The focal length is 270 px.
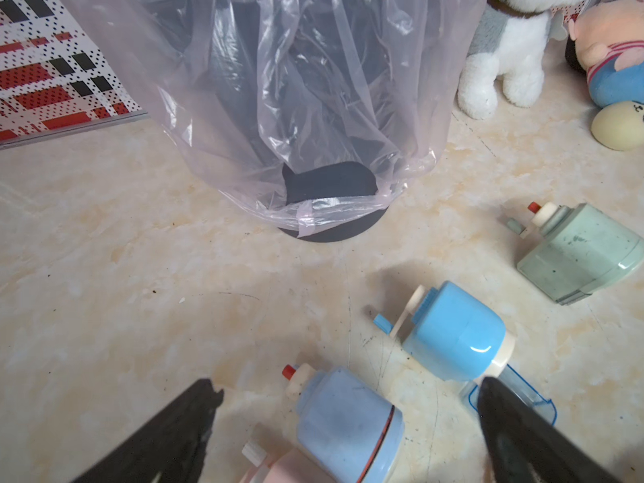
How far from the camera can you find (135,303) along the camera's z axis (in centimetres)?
32.6

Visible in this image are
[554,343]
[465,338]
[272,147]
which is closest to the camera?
[272,147]

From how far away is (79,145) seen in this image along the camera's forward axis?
1.492 feet

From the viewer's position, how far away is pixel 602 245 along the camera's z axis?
0.217m

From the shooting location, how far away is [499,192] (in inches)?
13.73

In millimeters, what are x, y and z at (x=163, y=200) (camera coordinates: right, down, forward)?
(-216, -53, 392)

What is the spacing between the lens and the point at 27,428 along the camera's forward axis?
0.280 m

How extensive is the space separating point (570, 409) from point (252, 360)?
307mm

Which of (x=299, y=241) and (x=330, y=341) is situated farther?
(x=299, y=241)

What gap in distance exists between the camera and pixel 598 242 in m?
0.218

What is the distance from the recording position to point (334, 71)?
0.143m

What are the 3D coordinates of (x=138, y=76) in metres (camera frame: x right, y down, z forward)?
(-0.106, -0.091, 0.167)

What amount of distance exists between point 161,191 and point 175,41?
0.296m

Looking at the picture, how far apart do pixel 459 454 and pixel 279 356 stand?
18.5 centimetres

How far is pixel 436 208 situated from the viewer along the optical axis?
0.346 m

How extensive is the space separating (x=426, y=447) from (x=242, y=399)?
0.577ft

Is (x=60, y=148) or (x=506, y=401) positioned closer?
(x=506, y=401)

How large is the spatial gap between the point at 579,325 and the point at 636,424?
0.280 ft

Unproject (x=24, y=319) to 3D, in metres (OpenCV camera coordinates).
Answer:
(-0.327, 0.081, 0.330)

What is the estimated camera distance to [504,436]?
7.5 centimetres

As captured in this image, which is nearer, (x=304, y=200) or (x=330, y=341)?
(x=304, y=200)

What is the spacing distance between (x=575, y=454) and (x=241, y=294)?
30.1cm

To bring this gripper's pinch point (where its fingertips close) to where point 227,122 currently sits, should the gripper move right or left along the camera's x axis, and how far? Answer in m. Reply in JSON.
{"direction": "left", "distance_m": 0.063}

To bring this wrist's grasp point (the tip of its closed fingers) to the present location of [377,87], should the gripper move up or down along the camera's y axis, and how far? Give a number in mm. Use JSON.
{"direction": "up", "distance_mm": 135}

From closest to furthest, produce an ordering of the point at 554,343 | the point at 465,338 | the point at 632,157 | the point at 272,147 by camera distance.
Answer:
the point at 272,147
the point at 465,338
the point at 554,343
the point at 632,157

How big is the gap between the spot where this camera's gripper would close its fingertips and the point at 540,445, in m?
0.056

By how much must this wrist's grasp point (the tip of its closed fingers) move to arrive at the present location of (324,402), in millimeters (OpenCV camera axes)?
(-6, 52, 89)
